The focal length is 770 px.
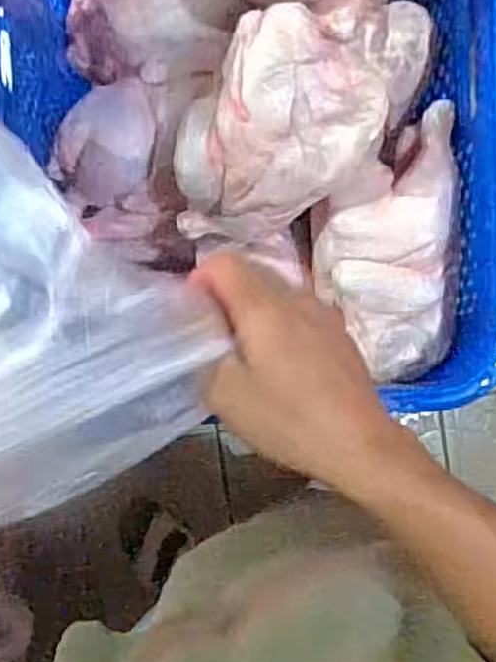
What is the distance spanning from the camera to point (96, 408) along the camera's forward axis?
1.171ft

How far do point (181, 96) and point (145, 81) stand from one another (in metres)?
0.042

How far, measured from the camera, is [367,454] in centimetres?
37.3

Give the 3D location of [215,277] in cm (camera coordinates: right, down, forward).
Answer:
(-1.7, -2.7, 40.4)

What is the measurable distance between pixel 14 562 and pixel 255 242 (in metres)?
0.485

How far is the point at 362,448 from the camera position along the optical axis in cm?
37.3

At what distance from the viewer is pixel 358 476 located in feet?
1.207

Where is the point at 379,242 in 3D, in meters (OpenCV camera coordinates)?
(0.095, -0.062, 0.581)

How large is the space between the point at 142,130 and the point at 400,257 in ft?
0.776

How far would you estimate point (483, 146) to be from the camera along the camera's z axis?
0.556m

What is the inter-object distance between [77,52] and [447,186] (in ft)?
1.330

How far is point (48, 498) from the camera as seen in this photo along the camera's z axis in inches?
14.17

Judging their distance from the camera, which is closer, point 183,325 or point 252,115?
point 183,325

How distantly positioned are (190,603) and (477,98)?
0.401 metres

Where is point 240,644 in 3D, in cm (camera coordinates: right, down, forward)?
(-0.4, 17.3, 41.1)

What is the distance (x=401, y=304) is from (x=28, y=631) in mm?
575

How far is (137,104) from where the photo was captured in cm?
65.6

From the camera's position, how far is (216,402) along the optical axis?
0.383 metres

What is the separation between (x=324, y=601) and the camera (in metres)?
0.426
